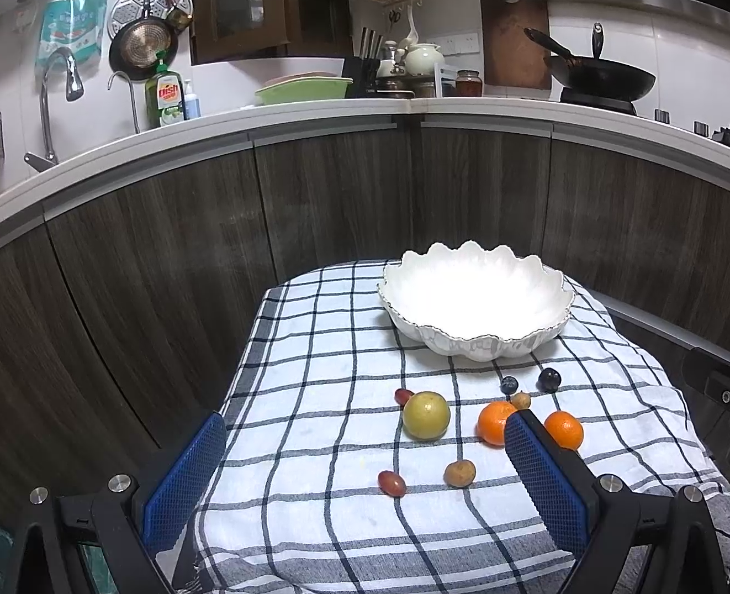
Q: What's the camera's distance to the yellow-green apple near (426, 416)? Use centimeters. Just the number.
A: 30.4
Q: How far away from the viewer does point (110, 146) sit? Use centimeters. Just the number.
A: 36.9
Q: Checking: how far is the white scalloped bowl near (475, 300) from my camera right now? Use centimeters. Just the number.
A: 53.3
Q: Which has the larger distance to the camera, point (209, 67) or the kitchen counter near (313, 111)?
A: point (209, 67)
Q: Does point (188, 307) appear closer to the camera than point (439, 456) in this picture?
A: no
Q: Where along the depth axis is point (327, 383), counting from the camera? Use centimeters. Just the number.
A: 40.0
Q: Depth estimate for point (382, 524), please. Use centimeters. Just the number.
A: 23.8
Q: How far does the camera sit from point (513, 539)? Use centimeters. Just the number.
A: 20.6
